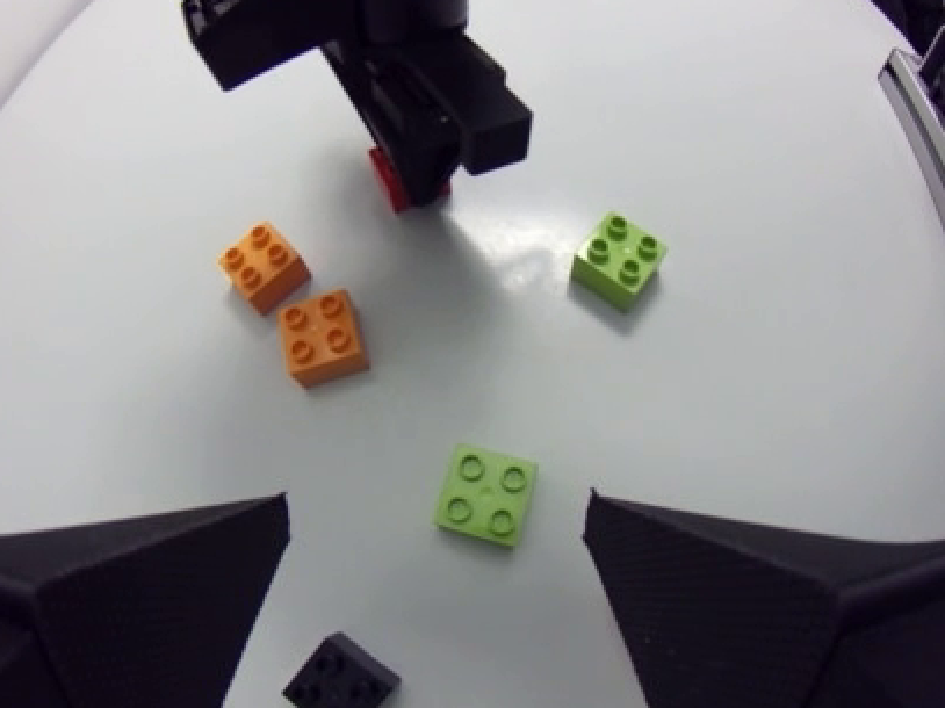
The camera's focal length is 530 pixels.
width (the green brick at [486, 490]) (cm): 3.2
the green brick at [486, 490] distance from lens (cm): 18.4
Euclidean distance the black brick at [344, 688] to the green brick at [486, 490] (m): 0.091
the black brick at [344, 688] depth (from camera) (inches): 6.5
